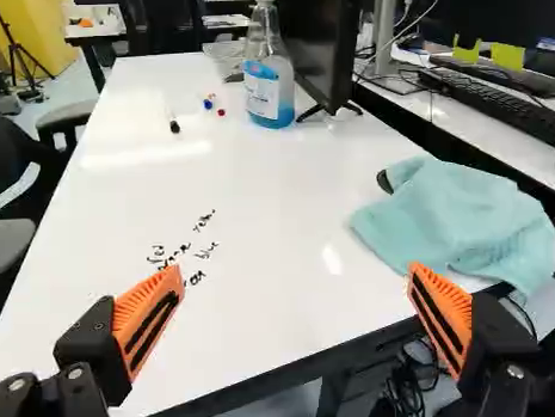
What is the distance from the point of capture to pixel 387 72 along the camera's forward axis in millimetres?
832

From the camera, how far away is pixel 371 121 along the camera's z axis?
1.993ft

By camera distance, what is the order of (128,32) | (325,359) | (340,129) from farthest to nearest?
1. (128,32)
2. (340,129)
3. (325,359)

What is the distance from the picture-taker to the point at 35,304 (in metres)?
0.28

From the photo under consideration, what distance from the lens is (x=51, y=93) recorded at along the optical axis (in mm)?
3221

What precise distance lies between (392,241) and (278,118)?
1.163 feet

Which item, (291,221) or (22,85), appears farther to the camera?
(22,85)

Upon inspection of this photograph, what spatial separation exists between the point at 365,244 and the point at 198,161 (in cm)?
31.0

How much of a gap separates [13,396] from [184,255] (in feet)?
0.75

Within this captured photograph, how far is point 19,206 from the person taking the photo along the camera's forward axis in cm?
77.2

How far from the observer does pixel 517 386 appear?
0.308 ft

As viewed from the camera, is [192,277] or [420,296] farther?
[192,277]

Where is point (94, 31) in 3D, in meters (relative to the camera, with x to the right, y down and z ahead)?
(-0.969, -0.940, 1.547)

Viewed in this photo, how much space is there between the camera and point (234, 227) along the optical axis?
1.188ft

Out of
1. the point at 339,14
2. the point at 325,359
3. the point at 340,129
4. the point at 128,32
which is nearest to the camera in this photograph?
the point at 325,359

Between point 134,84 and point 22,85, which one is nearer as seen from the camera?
point 134,84

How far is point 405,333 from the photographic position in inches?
10.62

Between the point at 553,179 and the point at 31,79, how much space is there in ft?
14.37

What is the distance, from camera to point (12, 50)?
10.052 feet

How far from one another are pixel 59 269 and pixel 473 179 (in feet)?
1.63

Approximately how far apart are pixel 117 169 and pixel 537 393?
1.766ft

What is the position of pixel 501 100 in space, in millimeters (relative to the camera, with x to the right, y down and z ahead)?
(487, -234, 590)

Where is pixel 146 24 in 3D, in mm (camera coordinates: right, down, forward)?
(-568, -798, 1258)
